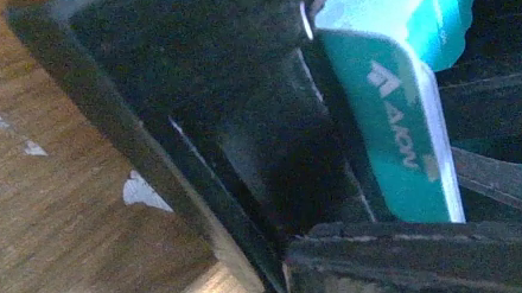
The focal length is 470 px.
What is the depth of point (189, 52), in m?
0.045
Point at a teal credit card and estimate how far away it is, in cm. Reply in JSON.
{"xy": [388, 84], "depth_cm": 5.5}
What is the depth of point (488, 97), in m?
0.071
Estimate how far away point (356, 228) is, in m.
0.062
